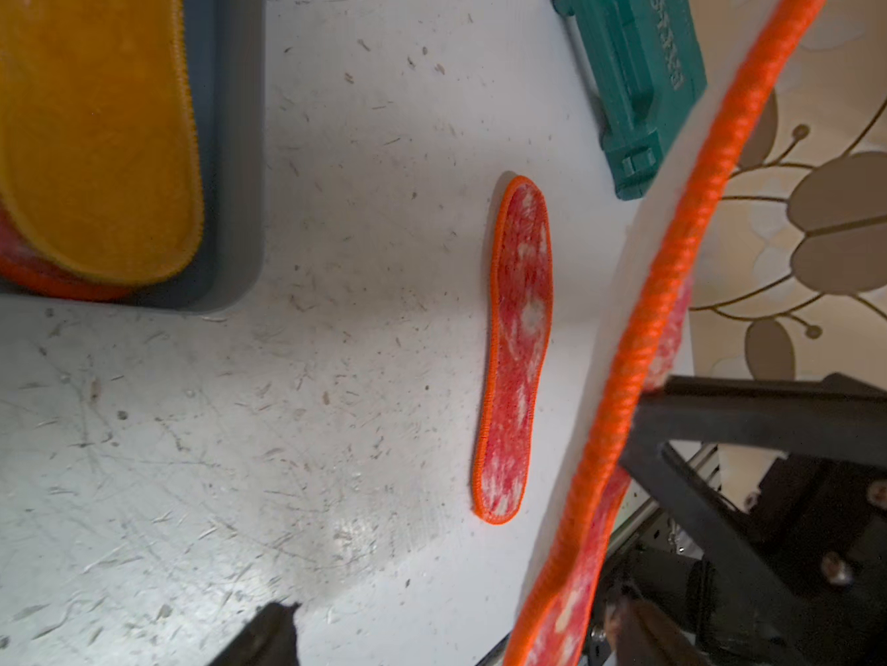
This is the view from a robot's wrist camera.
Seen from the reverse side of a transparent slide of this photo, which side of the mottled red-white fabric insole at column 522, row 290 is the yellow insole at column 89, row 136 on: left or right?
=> right
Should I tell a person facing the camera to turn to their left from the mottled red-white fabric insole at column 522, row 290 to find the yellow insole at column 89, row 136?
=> no
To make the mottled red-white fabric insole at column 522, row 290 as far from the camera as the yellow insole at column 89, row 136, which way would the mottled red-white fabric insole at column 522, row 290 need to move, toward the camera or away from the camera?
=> toward the camera
